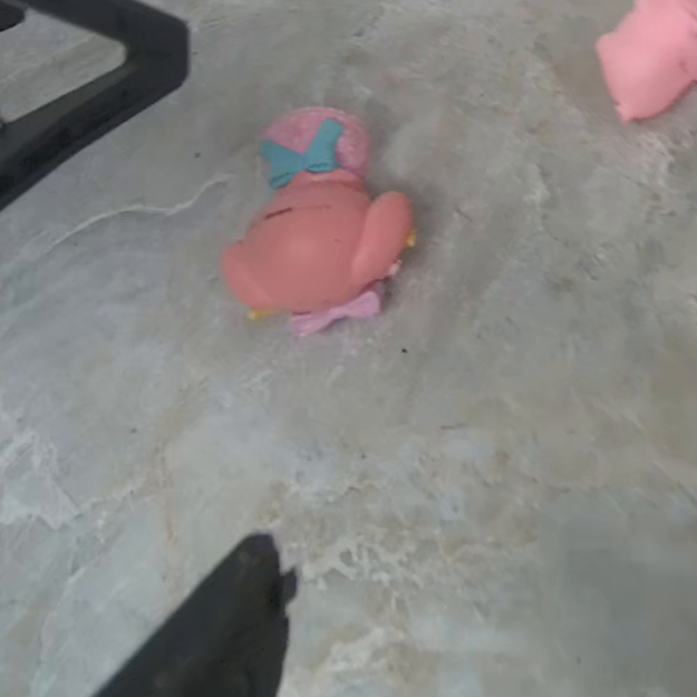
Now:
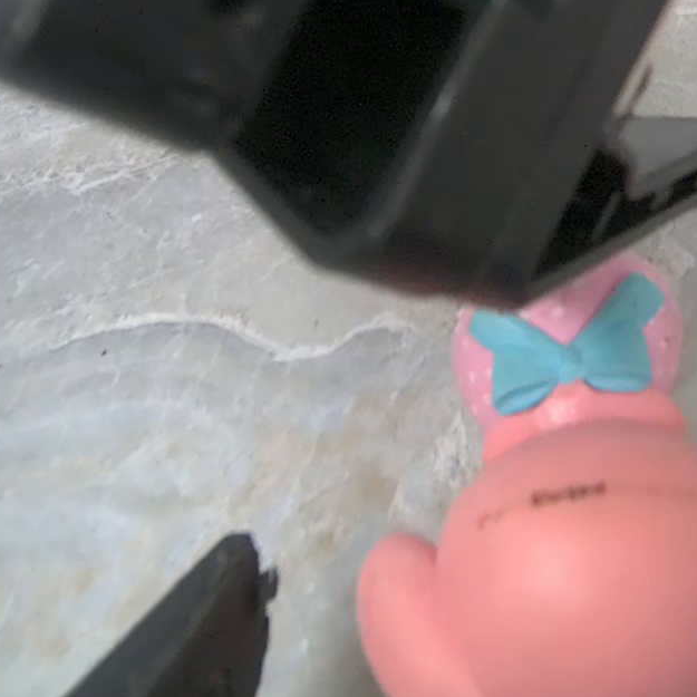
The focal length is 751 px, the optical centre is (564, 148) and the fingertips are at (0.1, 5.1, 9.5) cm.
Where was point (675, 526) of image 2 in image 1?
[319, 214]
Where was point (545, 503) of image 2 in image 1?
[270, 218]
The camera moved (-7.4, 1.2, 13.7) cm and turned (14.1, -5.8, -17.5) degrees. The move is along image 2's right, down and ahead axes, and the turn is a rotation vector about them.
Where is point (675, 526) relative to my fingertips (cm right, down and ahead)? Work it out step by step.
Match in image 1: (319, 214)
Lens distortion: small
With the camera's turn undone = (319, 214) rotated by (-14.1, 5.8, 17.5) degrees = (355, 332)
Disparity in x = 355 − 675 = -320 px
Pixels from centre = 355 − 564 = -209 px
Depth = (focal length × move right − pixels from centre × move ahead) ÷ disparity = (751 × (-7.4) − (-209) × 13.7) ÷ (-320) = (-5557.4 − (-2863.3)) ÷ (-320) = -2694.1 ÷ (-320) = 8.4 cm
Right of the camera ≈ 1.3 cm
Down from the camera ≈ 4.0 cm
Offset = (right, down, depth) − fingertips = (1.3, 4.0, 8.4) − (0.1, 5.1, 9.5) = (1.2, -1.1, -1.1) cm
Between the fingers? maybe
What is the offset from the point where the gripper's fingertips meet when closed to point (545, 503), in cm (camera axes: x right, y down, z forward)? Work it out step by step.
Match in image 1: (270, 218)
Lens distortion: small
With the camera's turn undone = (270, 218) rotated by (-14.1, 5.8, 17.5) degrees = (309, 321)
Disparity in x = 309 − 545 = -236 px
Pixels from centre = 309 − 564 = -255 px
Depth = (focal length × move right − pixels from centre × move ahead) ÷ disparity = (751 × (-7.4) − (-255) × 13.7) ÷ (-236) = (-5557.4 − (-3493.5)) ÷ (-236) = -2063.9 ÷ (-236) = 8.7 cm
Right of the camera ≈ -0.2 cm
Down from the camera ≈ 3.9 cm
Offset = (right, down, depth) − fingertips = (-0.2, 3.9, 8.7) − (0.1, 5.1, 9.5) = (-0.3, -1.2, -0.8) cm
Between the fingers? maybe
